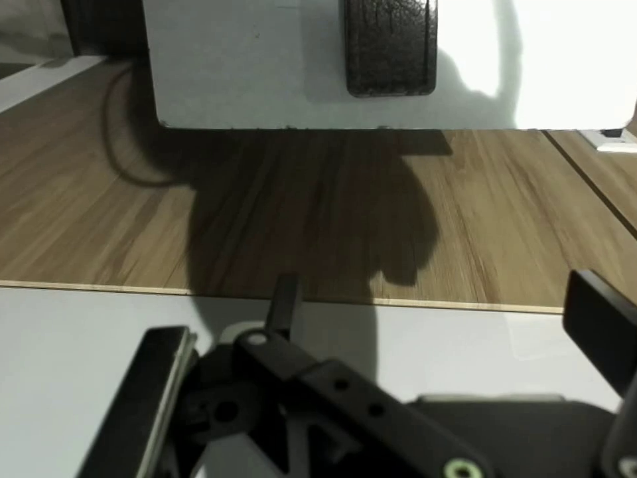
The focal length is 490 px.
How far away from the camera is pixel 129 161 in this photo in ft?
2.281

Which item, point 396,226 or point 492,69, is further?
point 396,226

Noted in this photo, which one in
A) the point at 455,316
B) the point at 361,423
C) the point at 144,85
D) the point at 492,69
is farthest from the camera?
the point at 144,85

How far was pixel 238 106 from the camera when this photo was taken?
313 millimetres

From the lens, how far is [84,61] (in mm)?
1203

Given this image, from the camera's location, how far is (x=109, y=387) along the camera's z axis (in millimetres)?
368

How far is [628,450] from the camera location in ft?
0.229

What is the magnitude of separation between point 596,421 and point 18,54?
4.970 feet

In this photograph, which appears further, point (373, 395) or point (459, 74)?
point (459, 74)

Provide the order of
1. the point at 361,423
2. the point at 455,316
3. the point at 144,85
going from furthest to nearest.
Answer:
the point at 144,85 → the point at 455,316 → the point at 361,423

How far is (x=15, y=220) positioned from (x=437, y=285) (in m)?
0.466

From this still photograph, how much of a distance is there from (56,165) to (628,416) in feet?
2.440

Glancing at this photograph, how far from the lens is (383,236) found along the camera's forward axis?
0.518 m

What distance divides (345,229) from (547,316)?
0.223 metres

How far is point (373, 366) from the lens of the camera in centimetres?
37.5

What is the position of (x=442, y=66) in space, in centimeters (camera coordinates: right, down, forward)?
(7.4, -10.3, 28.6)

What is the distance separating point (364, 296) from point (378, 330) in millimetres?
41

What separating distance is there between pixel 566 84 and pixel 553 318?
213 millimetres

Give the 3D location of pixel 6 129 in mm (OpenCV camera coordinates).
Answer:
(-497, -176, 814)

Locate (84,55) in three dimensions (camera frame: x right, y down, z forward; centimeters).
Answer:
(-57.7, -45.5, 124.6)

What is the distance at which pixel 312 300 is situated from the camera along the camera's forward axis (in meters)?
0.438

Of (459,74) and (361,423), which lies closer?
(361,423)

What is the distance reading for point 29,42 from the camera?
1256 millimetres
